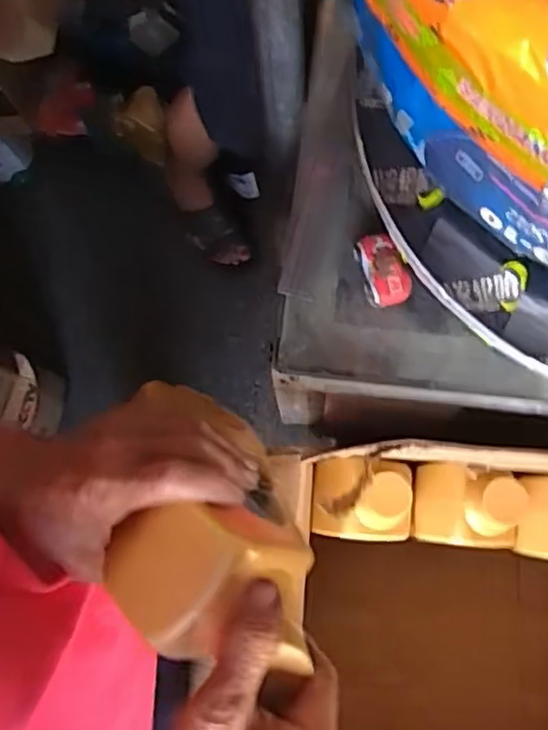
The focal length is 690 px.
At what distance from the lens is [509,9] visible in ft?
0.672

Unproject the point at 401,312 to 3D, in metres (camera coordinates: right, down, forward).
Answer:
(0.084, -0.035, 0.446)

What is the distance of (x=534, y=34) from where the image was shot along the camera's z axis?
0.204 metres

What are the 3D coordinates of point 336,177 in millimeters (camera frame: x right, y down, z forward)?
(44, -131, 474)

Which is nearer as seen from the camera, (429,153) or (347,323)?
(429,153)

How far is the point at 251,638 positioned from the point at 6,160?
1.381 meters

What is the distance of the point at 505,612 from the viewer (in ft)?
2.552

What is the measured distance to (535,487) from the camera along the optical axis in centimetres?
62.5

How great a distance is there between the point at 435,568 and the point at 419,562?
0.79 inches

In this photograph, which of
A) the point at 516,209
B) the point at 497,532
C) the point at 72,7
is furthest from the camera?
the point at 72,7

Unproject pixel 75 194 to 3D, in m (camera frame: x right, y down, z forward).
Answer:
(-0.436, -0.376, 1.519)

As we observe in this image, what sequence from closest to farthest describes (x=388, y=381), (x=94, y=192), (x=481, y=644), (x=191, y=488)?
(x=191, y=488) → (x=388, y=381) → (x=481, y=644) → (x=94, y=192)

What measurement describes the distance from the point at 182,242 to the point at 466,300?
1.106 m

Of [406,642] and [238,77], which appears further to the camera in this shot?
[238,77]

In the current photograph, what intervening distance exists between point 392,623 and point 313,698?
49.7 centimetres

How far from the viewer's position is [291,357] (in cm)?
44.6

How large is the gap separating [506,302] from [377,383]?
107mm

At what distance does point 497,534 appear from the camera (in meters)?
0.612

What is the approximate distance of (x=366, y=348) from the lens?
0.445m

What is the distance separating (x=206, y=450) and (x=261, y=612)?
0.294 ft

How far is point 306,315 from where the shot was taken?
0.452 meters

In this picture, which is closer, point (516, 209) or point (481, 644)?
point (516, 209)

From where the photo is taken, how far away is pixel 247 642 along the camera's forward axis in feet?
0.987
